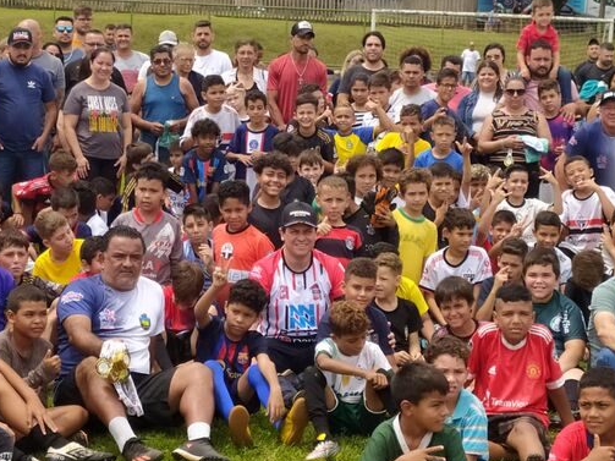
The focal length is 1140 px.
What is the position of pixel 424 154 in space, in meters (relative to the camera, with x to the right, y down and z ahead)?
(1.12, -0.73, 10.93)

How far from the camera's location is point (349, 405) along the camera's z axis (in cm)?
747

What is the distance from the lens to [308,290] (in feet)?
26.3

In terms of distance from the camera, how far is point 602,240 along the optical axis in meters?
10.0

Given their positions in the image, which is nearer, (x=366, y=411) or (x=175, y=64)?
(x=366, y=411)

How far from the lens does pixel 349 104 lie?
12.0 m

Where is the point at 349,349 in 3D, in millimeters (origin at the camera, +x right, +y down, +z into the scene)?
(266, 759, 7295)

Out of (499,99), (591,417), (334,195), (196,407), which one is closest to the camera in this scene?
(591,417)

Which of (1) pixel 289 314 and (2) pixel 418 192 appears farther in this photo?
(2) pixel 418 192

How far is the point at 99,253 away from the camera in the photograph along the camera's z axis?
8010 millimetres

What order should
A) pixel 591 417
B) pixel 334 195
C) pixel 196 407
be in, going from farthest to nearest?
pixel 334 195 → pixel 196 407 → pixel 591 417

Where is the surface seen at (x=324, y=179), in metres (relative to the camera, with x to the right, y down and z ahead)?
(0.14, -0.41, 9.07)

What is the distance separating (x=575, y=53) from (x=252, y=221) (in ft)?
52.8

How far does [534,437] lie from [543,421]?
30cm

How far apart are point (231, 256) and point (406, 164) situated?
10.6ft

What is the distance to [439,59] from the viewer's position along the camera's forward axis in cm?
2636

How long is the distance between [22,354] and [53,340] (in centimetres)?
48

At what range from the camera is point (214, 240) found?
28.9 ft

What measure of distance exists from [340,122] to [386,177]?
154 centimetres

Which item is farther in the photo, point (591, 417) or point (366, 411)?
point (366, 411)

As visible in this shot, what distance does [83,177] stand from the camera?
1118cm

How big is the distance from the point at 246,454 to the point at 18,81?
225 inches

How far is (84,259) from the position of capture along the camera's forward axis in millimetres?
8215
